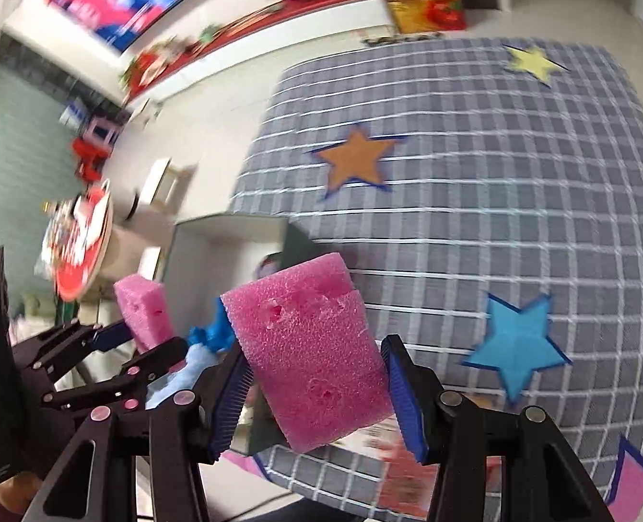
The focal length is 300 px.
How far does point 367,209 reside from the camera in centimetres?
39.4

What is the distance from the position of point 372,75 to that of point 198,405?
55.9cm

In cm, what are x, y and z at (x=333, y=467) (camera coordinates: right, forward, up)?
(1.5, 30.5, -25.8)

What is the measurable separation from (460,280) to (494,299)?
46 millimetres

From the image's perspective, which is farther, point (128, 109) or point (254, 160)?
point (128, 109)

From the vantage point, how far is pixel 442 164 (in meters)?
0.361

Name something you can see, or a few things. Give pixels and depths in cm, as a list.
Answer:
- pink foam block (310,359): 10.5 cm
- checked tablecloth (483,225): 31.8 cm

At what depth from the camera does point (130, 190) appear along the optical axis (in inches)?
72.50

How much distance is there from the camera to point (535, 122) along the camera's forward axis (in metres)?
0.309

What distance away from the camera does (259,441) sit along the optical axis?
28.6 centimetres

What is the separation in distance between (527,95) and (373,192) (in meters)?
0.306

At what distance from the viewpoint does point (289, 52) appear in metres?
1.528

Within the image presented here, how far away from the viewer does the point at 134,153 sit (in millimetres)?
2240

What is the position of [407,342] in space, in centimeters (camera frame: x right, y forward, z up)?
(9.9, 32.3, -9.4)

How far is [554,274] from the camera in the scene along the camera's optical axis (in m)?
0.262

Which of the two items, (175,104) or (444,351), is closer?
(444,351)

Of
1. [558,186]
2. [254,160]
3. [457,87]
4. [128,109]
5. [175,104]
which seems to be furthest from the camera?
[128,109]

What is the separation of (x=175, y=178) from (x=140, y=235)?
1.518 feet
